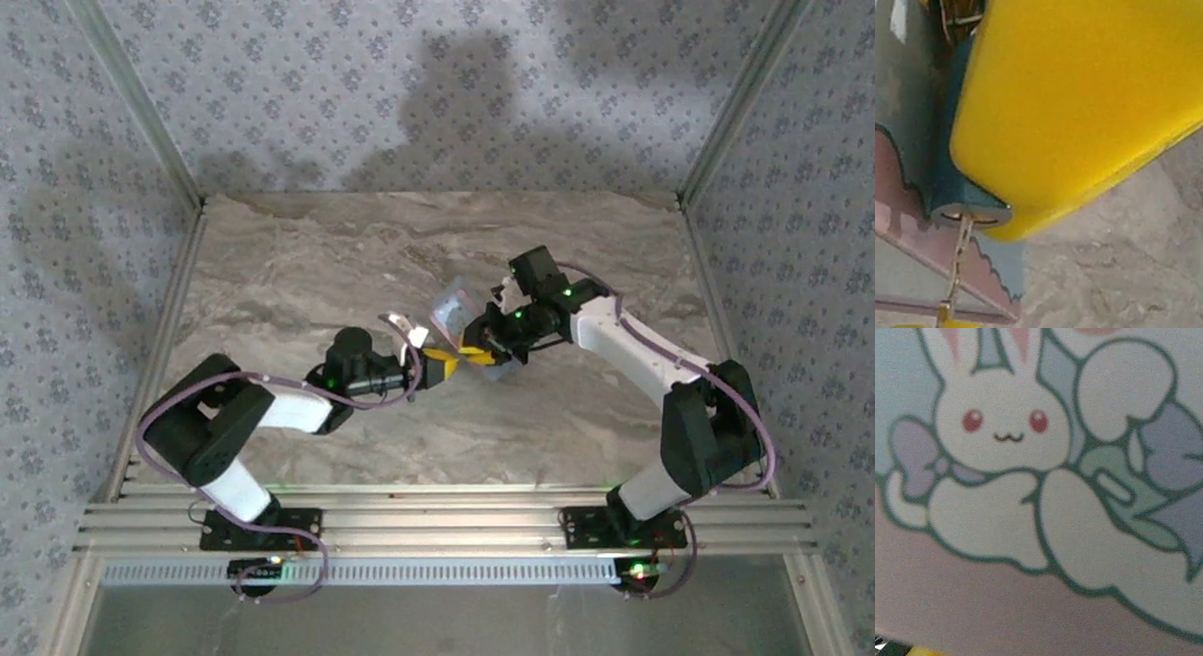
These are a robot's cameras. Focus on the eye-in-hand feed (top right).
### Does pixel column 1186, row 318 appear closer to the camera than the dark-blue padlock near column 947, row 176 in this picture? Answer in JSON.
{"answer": false}

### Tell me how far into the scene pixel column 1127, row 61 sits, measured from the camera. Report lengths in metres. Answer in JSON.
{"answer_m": 0.064}

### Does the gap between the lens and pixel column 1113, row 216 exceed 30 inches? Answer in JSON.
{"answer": false}

